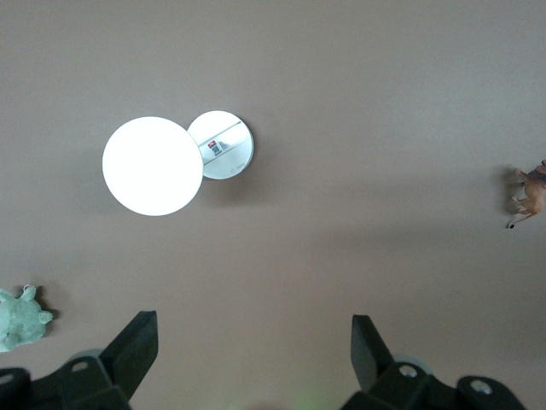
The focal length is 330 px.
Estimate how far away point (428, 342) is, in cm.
66.6
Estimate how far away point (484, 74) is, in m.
0.58
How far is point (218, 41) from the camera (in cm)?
57.7
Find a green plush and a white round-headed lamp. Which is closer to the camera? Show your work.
Green plush: at (23, 320), depth ≈ 62.7 cm
White round-headed lamp: at (152, 161), depth ≈ 39.3 cm
Compare the depths: 39.3 < 62.7
Closer: white round-headed lamp
